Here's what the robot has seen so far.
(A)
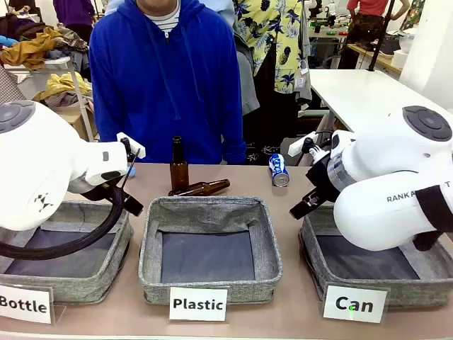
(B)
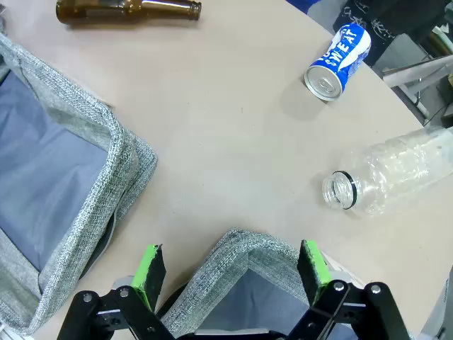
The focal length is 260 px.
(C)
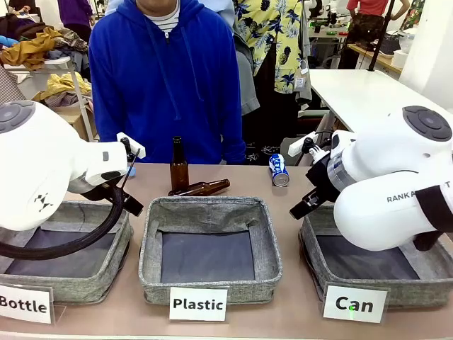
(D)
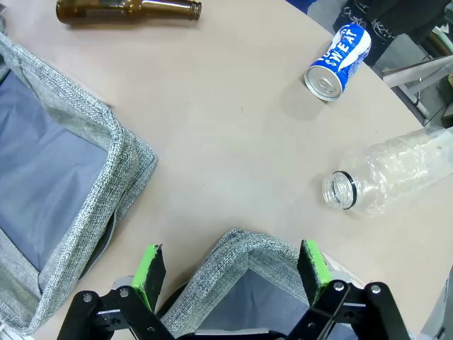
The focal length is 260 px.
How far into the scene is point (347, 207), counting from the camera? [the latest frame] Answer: 273 mm.
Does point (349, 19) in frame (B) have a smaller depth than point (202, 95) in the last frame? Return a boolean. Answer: False
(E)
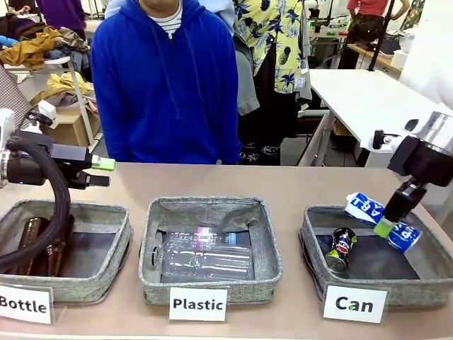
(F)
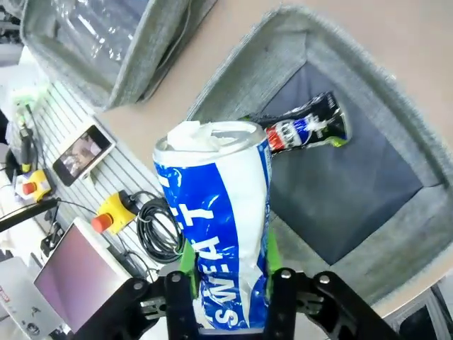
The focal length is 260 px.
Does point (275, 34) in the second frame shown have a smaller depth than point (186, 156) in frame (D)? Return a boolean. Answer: False
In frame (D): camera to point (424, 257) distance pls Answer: 299 mm.
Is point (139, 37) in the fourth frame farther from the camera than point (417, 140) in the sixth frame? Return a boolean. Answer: True
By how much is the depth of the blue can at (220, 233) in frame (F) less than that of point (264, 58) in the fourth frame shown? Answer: 197 mm.
